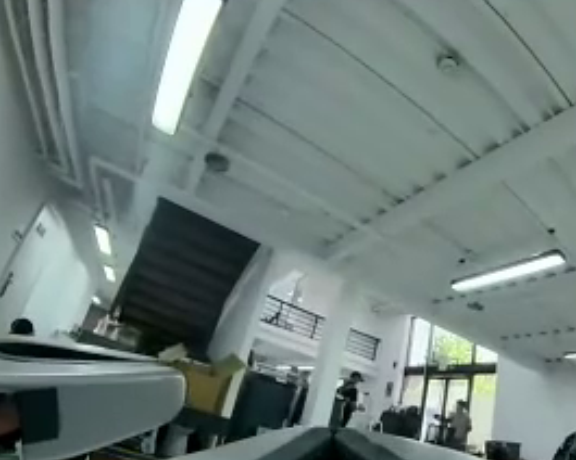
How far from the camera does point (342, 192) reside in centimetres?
293.2

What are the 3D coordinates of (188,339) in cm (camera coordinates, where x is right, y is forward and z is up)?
(-149.6, 461.2, -157.8)

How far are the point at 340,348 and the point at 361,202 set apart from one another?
5.452 ft

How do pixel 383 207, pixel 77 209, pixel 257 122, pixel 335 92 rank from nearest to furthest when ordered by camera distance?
pixel 335 92 < pixel 257 122 < pixel 383 207 < pixel 77 209

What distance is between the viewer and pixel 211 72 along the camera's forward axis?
7.253ft

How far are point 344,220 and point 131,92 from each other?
7.045 ft

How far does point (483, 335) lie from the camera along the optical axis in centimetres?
436.9

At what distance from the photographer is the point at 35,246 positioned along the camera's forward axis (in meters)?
3.94

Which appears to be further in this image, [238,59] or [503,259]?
[503,259]

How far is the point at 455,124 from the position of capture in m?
1.96

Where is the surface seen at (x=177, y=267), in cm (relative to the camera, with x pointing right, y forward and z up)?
(-144.4, 420.1, -47.4)

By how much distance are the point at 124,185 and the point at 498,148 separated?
3776 millimetres

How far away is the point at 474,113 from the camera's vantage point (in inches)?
72.42

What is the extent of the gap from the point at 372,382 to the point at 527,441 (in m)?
2.96

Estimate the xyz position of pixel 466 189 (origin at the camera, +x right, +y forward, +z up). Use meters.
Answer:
(1.255, 2.127, 0.311)

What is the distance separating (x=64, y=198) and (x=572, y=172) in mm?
5694

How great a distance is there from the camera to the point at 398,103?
1.99m

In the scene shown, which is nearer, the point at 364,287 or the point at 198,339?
the point at 364,287

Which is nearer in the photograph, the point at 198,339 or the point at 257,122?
the point at 257,122

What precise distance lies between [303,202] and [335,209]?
39.9cm

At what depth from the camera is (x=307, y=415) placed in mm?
3053

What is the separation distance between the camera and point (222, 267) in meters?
4.23

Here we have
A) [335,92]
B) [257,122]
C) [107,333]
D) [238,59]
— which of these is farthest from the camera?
[107,333]
